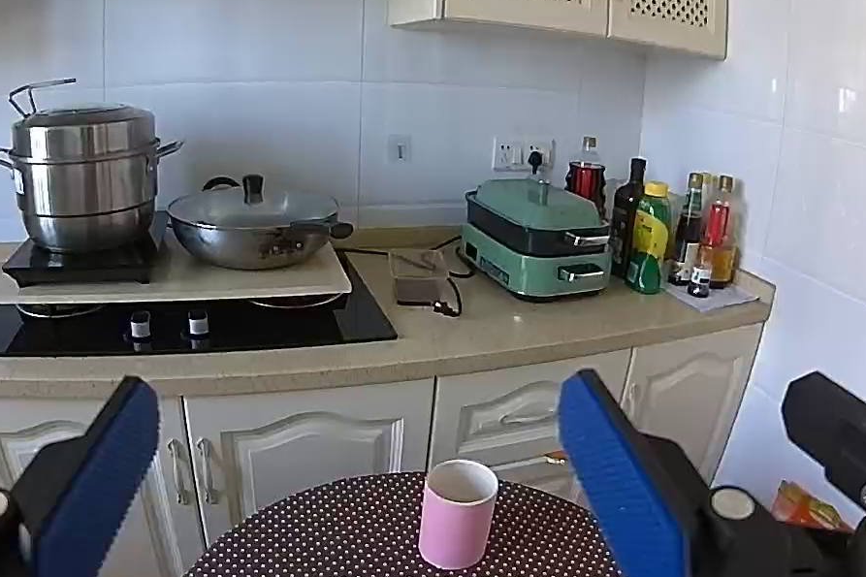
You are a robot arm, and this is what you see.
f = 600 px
Suppose the right arm holds the pink cup and the left arm holds the steel pot seen at (240, 228), each across its width. Which arm has its fingers farther apart, right arm or left arm? -> Left arm
On a crowded shelf, which would be easier to squeeze into a gap, the pink cup or the steel pot seen at (240, 228)? -> The pink cup
